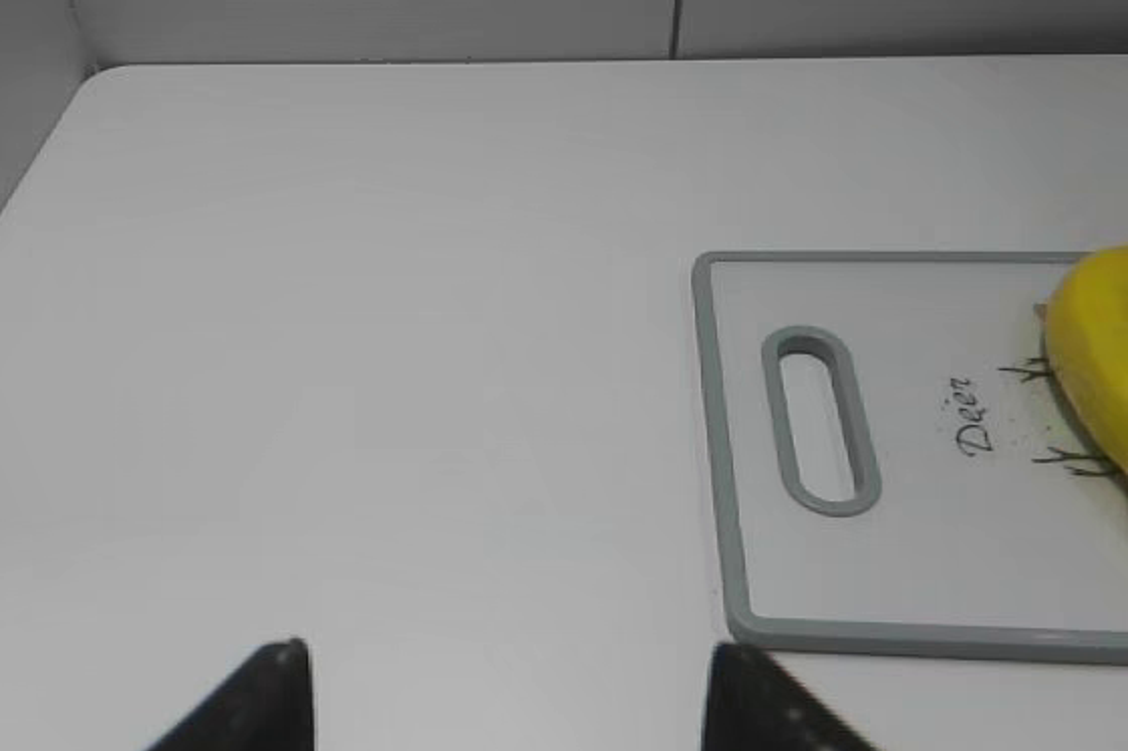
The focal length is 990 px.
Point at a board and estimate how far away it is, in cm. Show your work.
Location: (907, 546)
Edge pixels: (710, 459), (1106, 459)
Apparent size = 1106 − 710 = 396 px
True size ≈ 15.9 cm
Distance = focal length × true size / apparent size = 990 × 15.9 / 396 = 39.8 cm
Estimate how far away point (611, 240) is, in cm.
52.8
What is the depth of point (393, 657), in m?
0.372
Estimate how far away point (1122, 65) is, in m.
0.622
